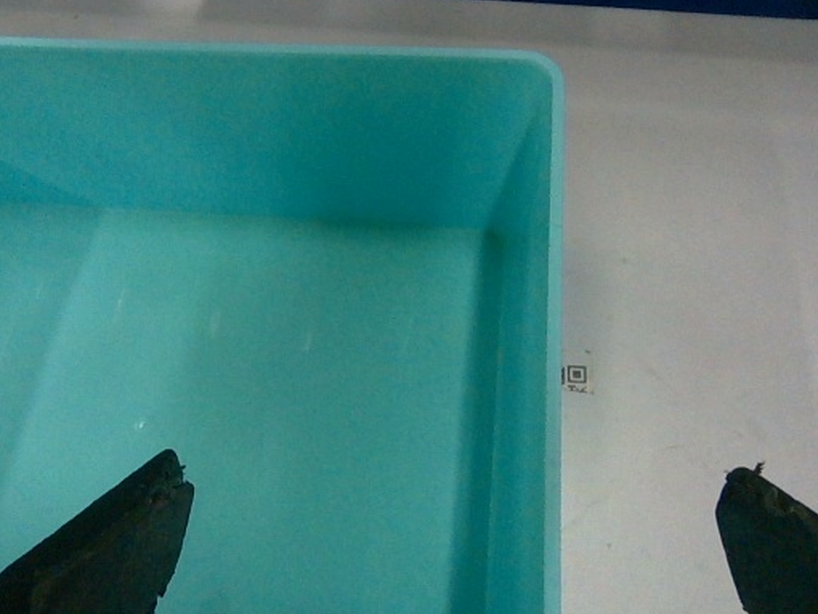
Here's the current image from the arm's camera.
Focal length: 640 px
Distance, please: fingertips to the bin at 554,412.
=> 68 millimetres
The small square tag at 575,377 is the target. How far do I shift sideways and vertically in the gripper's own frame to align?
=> right: 65 millimetres, then down: 83 millimetres
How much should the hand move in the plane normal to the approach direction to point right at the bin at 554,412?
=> right: 31 millimetres, then down: 29 millimetres
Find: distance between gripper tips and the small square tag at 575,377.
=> 182 millimetres
